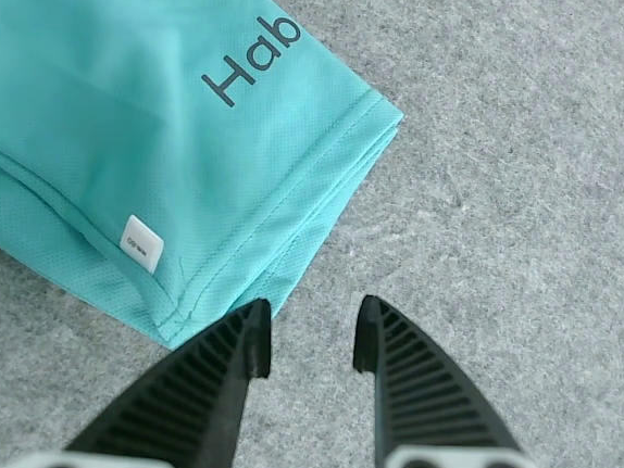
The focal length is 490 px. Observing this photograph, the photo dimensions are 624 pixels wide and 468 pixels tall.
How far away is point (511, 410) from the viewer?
0.235 metres

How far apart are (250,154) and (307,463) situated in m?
0.127

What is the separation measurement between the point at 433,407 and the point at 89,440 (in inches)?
2.30

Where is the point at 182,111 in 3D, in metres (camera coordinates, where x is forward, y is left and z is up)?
(0.195, 0.052, 0.049)

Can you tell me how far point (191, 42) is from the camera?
203mm

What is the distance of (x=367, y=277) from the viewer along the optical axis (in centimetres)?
22.4

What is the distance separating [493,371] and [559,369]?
3.8 cm

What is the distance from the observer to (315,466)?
0.672ft

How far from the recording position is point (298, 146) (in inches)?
8.07

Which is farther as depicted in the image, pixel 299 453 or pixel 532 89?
pixel 532 89

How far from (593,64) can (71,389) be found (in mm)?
317

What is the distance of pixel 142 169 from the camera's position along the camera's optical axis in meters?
0.186

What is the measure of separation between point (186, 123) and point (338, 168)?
6.4 centimetres

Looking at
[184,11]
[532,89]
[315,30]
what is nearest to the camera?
[184,11]

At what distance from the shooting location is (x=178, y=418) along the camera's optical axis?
0.283 ft

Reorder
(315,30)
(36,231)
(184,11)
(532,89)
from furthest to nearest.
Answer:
(532,89) → (315,30) → (184,11) → (36,231)

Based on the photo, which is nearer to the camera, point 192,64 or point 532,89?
point 192,64

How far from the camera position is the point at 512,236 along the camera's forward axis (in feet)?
0.824

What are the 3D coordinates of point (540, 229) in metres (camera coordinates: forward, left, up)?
(0.257, -0.119, 0.002)

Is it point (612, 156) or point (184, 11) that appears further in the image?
point (612, 156)

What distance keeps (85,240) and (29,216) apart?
2.1 cm

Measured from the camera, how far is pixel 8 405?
0.178 m

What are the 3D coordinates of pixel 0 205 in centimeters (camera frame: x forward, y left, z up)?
(18.1, 11.3, 1.0)
